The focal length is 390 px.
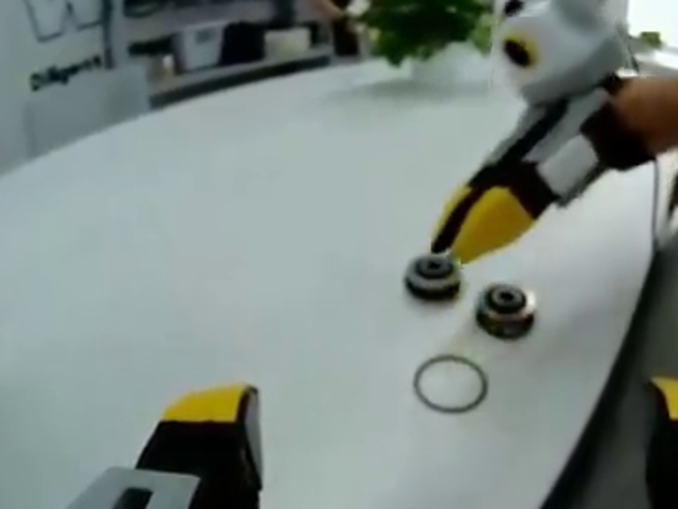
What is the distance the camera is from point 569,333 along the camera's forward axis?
24.2 cm

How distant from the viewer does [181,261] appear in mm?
377

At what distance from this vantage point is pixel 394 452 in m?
0.198

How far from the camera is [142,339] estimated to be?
290 millimetres

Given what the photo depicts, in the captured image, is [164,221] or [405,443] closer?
[405,443]

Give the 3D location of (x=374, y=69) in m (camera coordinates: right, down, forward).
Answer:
(0.099, -0.630, 1.252)

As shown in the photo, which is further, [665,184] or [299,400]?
[665,184]

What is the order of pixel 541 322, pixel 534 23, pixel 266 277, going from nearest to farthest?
pixel 534 23 < pixel 541 322 < pixel 266 277

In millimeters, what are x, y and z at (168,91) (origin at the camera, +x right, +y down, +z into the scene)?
(-1189, -994, 2291)

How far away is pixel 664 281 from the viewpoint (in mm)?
267

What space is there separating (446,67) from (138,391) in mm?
903

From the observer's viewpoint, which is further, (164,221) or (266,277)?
(164,221)

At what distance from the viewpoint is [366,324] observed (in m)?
0.284

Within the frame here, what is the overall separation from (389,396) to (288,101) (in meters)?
0.839

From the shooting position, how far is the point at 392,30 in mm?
825

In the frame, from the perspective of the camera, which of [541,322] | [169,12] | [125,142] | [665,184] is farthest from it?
[169,12]

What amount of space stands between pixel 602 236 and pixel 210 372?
0.369 meters

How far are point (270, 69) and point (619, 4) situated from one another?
435.3 cm

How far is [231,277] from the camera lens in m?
0.349

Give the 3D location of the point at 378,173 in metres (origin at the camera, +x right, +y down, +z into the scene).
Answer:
(0.049, -0.104, 0.501)

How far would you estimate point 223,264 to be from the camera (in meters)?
0.365

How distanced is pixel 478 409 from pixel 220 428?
16.8 centimetres

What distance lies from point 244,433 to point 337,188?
0.402m
